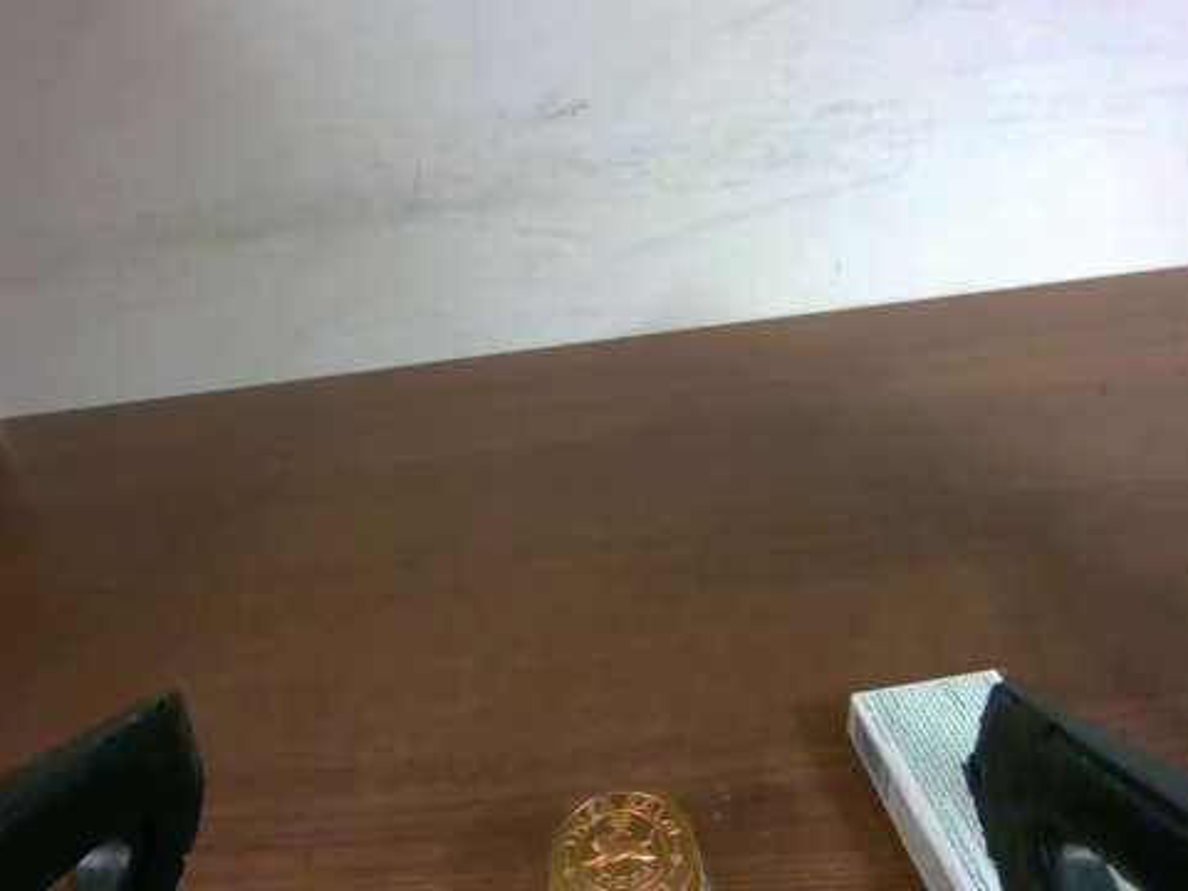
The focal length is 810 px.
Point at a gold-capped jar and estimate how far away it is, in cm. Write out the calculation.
Location: (627, 837)
Edge pixels: (555, 841), (694, 841)
Span in pixels = 694 − 555 = 139 px
Real span ≈ 3.6 cm
Depth = focal length × real span ÷ span in pixels = 810 × 3.6 ÷ 139 = 21.0 cm
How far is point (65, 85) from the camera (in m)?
0.54
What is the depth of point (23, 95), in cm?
54.1
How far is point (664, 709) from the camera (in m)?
0.31
